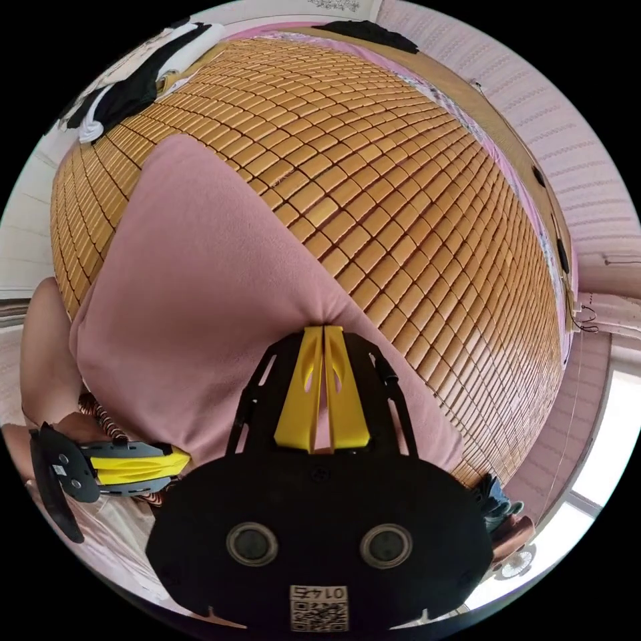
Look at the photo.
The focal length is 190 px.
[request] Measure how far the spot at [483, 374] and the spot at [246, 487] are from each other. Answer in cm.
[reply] 36.9 cm
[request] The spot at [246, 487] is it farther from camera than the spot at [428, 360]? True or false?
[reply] false
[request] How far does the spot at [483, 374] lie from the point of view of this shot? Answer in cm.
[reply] Approximately 24.8 cm.
